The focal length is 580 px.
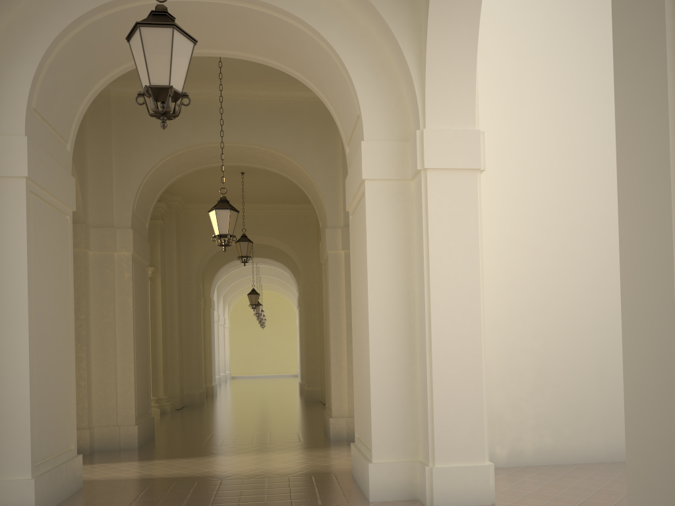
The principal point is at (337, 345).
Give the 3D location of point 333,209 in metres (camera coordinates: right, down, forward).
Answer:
(-0.07, -2.58, 10.94)

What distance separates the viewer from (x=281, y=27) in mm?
6734

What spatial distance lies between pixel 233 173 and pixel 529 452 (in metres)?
11.3

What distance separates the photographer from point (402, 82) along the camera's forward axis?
21.2 feet

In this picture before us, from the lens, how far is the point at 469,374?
613 centimetres

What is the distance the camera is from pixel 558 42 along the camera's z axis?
8196 millimetres

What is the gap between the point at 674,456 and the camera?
92.0 inches

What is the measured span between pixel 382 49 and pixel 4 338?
17.0 feet

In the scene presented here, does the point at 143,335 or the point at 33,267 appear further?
the point at 143,335

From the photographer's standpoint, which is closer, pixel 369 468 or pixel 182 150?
pixel 369 468

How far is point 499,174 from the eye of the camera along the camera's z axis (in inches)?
318

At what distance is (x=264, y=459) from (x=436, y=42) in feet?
20.4

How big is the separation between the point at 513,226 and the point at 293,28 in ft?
12.6

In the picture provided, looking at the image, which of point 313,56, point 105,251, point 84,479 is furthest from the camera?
point 105,251

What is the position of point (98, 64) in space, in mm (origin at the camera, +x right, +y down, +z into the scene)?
(-2911, -3422, 7031)

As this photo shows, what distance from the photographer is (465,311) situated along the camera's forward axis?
6.13 metres

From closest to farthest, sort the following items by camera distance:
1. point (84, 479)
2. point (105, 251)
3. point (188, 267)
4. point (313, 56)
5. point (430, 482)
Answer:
point (430, 482), point (313, 56), point (84, 479), point (105, 251), point (188, 267)

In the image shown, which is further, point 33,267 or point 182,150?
point 182,150

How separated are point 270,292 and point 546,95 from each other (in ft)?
125

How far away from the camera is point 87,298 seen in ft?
33.3

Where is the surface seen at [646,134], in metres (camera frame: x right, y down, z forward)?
(1.32, -0.90, 2.46)

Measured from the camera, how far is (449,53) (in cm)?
605

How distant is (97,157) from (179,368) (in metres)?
8.74
